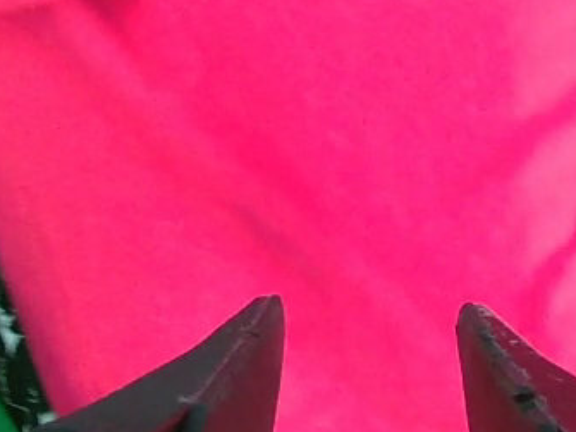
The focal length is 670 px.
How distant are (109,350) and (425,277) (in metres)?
0.117

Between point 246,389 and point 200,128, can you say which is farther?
point 200,128

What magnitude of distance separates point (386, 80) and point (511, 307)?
97mm

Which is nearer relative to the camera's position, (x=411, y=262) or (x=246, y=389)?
(x=246, y=389)

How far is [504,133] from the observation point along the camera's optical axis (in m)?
0.236

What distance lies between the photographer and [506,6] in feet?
0.756

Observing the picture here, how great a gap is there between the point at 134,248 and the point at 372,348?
93 millimetres

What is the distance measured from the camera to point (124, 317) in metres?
0.246

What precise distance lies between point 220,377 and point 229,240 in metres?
0.146

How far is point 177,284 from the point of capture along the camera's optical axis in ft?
0.802

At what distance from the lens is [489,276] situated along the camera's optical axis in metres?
0.244

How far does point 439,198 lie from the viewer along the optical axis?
240 millimetres

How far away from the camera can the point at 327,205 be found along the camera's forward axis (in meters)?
0.240

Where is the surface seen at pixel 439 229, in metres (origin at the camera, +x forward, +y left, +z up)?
(0.242, -0.056, -0.005)

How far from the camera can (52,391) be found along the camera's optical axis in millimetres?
248

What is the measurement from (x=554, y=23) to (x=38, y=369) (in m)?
0.220

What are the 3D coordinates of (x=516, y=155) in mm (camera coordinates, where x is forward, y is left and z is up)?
(237, -84, 22)

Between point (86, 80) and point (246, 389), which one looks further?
point (86, 80)

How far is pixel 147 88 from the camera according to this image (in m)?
0.233

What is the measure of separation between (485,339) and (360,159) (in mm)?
129

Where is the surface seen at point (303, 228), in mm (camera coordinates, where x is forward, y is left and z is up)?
(242, -6, -4)
